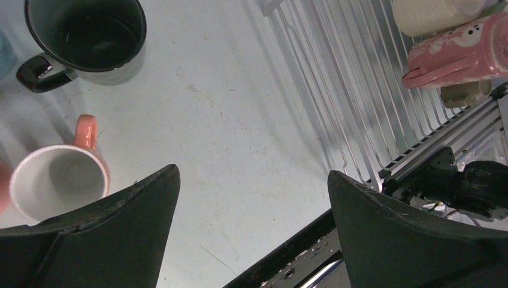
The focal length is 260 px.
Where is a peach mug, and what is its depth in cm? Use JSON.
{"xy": [59, 181], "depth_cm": 27.3}
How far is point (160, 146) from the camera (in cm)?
32.7
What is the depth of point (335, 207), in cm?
13.5
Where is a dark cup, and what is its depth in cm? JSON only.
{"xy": [88, 33], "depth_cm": 28.9}
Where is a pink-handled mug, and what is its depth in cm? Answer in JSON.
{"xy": [459, 57], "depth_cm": 36.4}
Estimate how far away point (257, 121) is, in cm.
37.8
